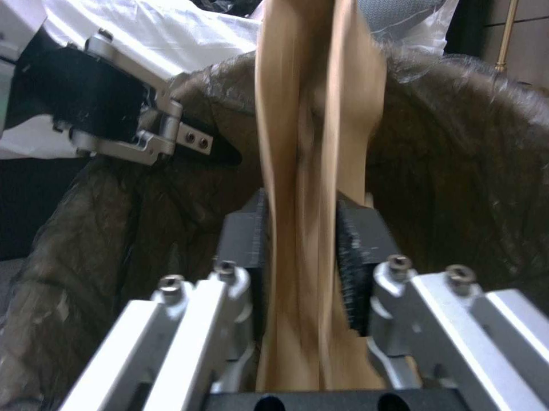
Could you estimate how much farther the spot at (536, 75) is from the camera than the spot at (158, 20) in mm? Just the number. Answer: 377
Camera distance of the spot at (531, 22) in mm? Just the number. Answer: 808
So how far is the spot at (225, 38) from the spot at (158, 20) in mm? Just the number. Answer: 114
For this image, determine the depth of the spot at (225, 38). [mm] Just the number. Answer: 501
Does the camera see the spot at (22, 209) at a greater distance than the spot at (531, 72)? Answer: no
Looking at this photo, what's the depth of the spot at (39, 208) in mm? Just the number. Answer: 455
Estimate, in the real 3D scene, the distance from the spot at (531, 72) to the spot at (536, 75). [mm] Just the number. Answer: 14
